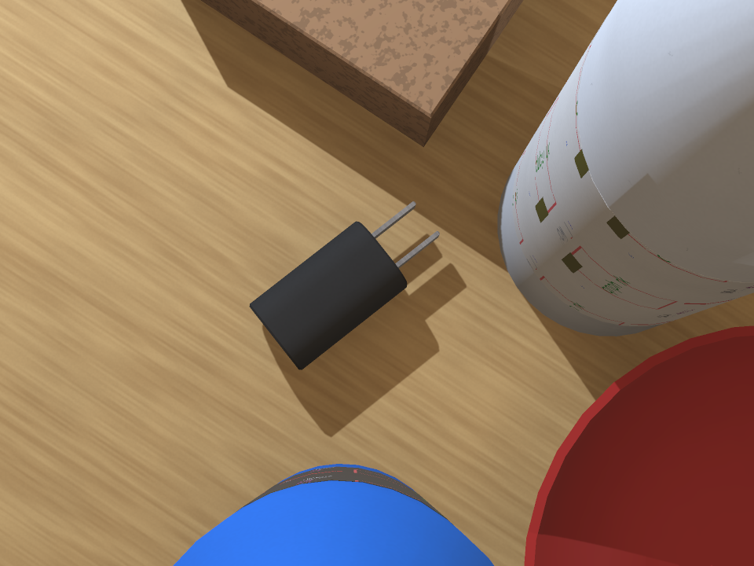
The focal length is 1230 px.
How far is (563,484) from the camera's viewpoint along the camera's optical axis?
380 millimetres

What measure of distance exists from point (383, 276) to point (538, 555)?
0.100 m

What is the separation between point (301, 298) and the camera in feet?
1.301

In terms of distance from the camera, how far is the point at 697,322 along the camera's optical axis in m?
0.421

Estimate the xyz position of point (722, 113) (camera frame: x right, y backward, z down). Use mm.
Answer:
(60, -215, -30)

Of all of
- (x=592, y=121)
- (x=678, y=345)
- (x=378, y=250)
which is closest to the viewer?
(x=592, y=121)

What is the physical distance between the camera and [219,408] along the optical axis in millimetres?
414

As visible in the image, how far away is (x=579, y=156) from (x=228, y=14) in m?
0.187

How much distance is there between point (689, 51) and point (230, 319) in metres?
0.232

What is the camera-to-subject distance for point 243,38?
1.409ft

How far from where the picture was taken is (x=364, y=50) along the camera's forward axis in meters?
0.388

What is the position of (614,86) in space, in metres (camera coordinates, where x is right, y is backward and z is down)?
(0.046, -0.238, -0.038)

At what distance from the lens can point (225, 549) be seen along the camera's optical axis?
216 millimetres

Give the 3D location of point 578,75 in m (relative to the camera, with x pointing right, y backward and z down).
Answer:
(0.046, -0.280, -0.047)

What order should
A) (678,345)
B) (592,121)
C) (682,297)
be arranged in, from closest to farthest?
(592,121) → (682,297) → (678,345)

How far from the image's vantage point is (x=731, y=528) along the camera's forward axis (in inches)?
16.09

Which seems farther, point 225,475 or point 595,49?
point 225,475

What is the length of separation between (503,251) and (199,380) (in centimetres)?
11.1

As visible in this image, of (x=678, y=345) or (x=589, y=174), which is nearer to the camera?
(x=589, y=174)

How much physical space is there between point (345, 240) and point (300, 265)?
0.017 meters

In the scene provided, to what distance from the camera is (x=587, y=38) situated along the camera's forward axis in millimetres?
432

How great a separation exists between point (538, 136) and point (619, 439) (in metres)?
0.111

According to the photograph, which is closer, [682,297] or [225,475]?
[682,297]
